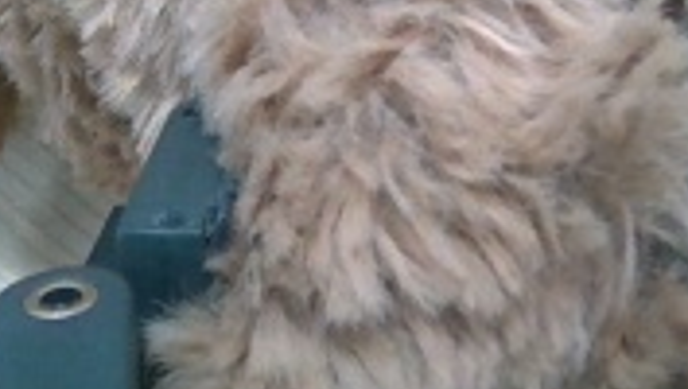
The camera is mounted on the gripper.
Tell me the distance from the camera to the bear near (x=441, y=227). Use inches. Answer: 2.7 in.
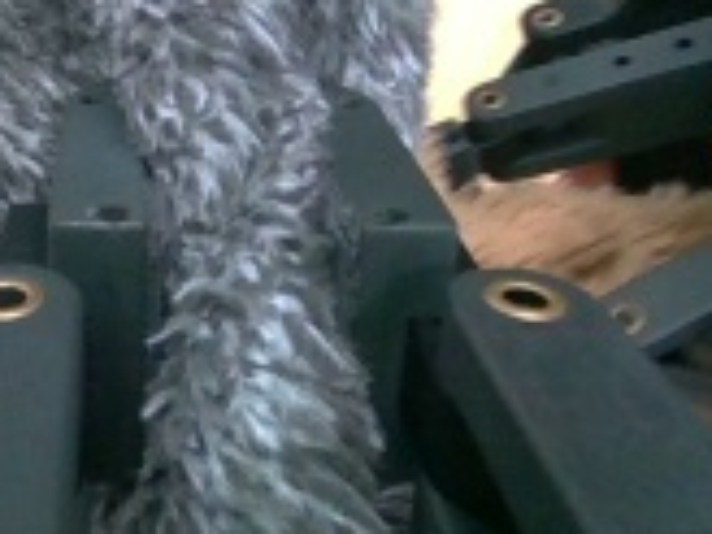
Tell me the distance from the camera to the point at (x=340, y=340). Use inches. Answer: 3.6 in.
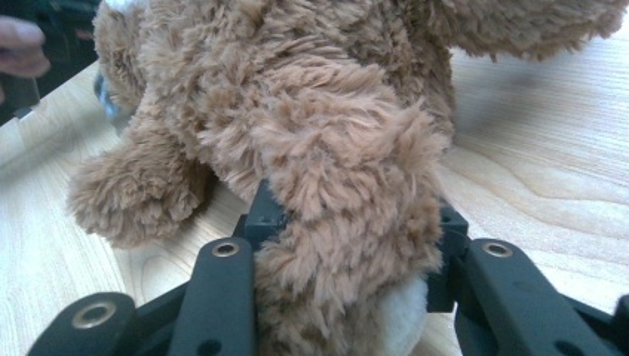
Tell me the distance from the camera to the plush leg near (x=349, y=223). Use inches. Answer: 2.7 in.
